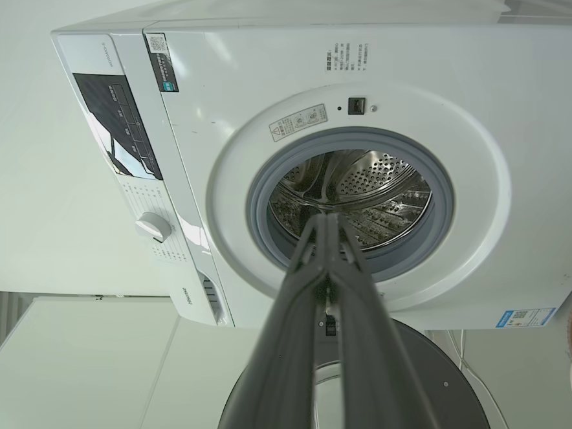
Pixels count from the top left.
Depth to the surface at (503,20), please. [cm] Answer: I'd say 32.2 centimetres.
Depth to the surface at (77,210), please. [cm] Answer: I'd say 132.7 centimetres.
Depth to the surface at (476,145), please. [cm] Answer: I'd say 41.5 centimetres.
Depth to the surface at (393,264), please. [cm] Answer: I'd say 61.1 centimetres.
Depth to the surface at (143,220), please. [cm] Answer: I'd say 54.8 centimetres.
